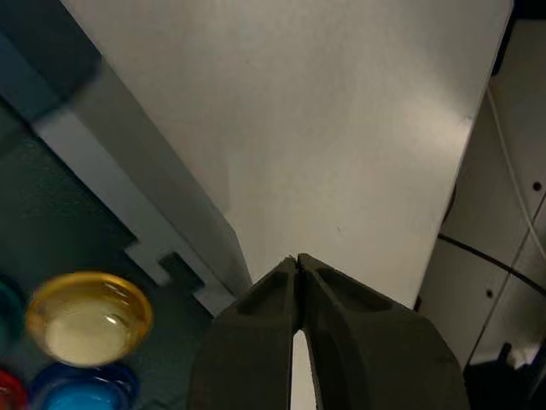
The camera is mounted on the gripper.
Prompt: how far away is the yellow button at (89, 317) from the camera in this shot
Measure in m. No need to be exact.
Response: 0.10

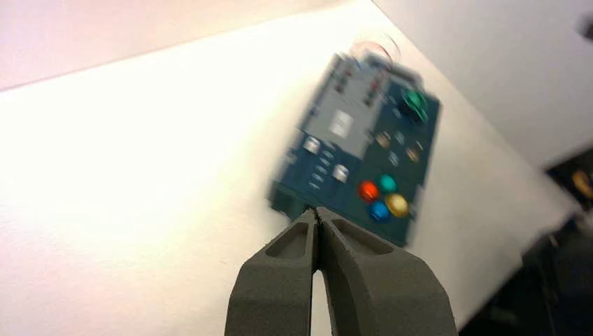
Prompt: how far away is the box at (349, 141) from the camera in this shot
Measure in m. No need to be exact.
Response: 0.50

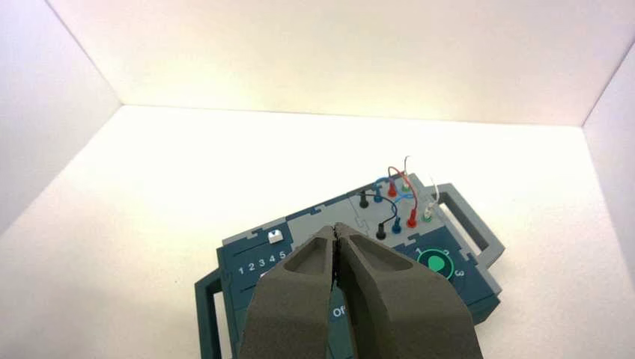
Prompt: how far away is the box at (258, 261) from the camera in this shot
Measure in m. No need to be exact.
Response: 0.44

